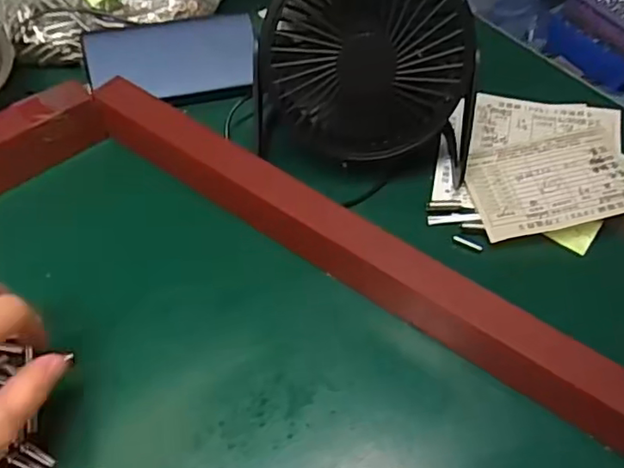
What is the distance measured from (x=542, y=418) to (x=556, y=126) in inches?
9.37

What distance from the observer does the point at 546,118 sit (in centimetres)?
45.8

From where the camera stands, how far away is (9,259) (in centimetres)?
38.4

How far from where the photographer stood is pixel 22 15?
1.563ft

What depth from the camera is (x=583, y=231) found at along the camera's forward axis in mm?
397

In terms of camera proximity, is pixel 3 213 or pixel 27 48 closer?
pixel 3 213

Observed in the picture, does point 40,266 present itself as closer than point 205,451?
No

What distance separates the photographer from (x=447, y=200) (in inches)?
16.24

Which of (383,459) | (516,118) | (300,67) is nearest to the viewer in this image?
(383,459)

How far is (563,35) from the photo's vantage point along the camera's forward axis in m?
1.52

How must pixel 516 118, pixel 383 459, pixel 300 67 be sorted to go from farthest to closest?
pixel 516 118
pixel 300 67
pixel 383 459

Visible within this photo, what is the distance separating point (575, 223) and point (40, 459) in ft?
1.13

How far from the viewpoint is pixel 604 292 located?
38.4 centimetres

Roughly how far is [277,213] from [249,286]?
4.9cm

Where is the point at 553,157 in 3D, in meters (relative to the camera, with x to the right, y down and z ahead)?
(0.174, -0.054, 0.425)

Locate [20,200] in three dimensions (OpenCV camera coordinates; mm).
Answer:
(-194, -21, 407)

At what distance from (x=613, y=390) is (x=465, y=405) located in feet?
0.25

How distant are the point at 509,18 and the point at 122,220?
1.11 metres

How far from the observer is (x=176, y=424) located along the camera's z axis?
320 mm

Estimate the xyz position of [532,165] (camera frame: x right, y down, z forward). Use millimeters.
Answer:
(157, -48, 423)

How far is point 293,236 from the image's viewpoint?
370mm

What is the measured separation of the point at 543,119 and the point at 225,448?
33.7 centimetres
